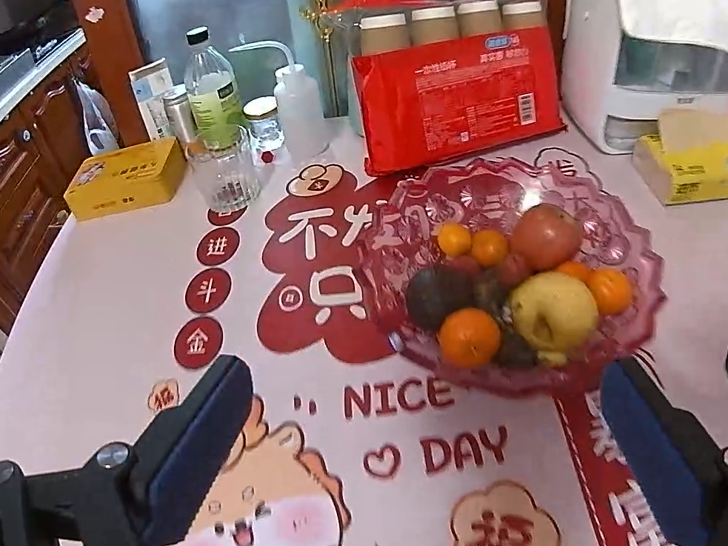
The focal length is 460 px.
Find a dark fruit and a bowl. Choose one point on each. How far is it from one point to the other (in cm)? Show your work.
Dark fruit: pixel (438, 291), depth ≈ 35.3 cm
Bowl: pixel (483, 194), depth ≈ 48.3 cm
Difference across the image ≈ 10.3 cm
Depth difference = 48.3 - 35.3 = 13.0 cm
Total distance = √(difference across the image² + depth difference²) = √(10.3² + 13.0²) = 16.6 cm
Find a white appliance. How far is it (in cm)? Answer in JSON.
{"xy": [664, 27], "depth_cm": 43.9}
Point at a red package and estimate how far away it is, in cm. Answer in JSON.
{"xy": [442, 101], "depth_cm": 53.6}
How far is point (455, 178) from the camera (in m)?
0.476
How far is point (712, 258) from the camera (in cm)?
46.3
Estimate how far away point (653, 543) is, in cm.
25.8
